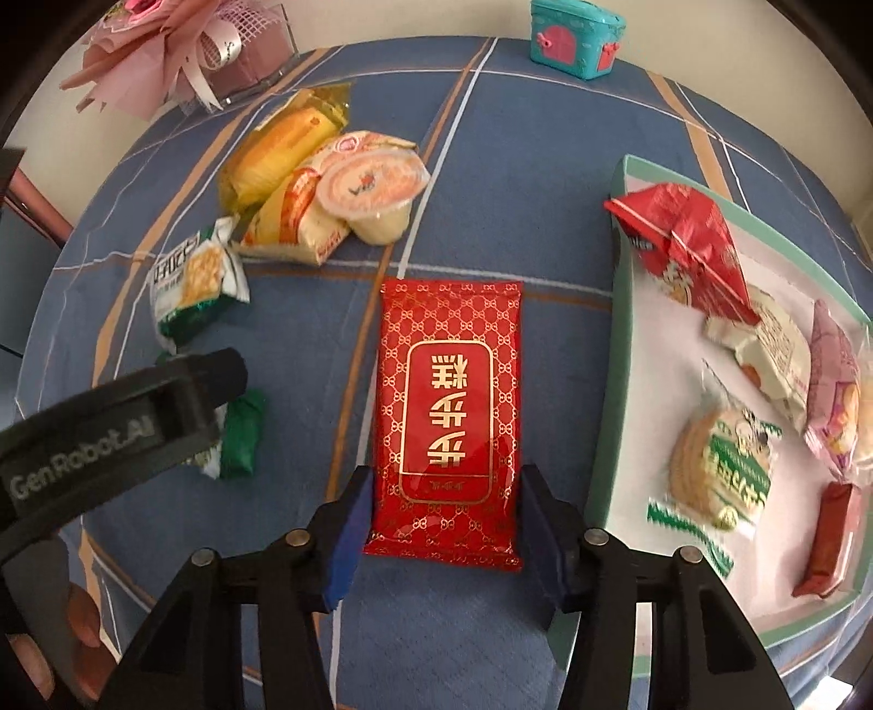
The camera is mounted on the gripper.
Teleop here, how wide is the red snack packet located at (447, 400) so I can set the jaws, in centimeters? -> It measures about 5.2cm.
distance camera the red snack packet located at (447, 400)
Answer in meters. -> Around 0.120m.
